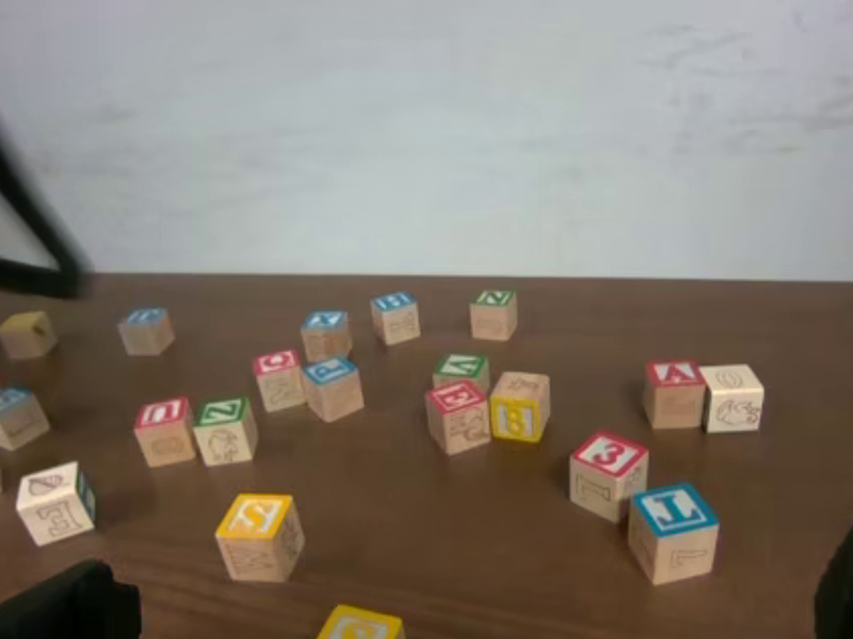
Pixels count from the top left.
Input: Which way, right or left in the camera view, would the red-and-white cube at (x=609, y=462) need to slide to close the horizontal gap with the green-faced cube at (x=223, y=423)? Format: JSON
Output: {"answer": "left"}
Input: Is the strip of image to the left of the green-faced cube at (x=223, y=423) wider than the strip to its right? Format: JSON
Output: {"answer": "no"}
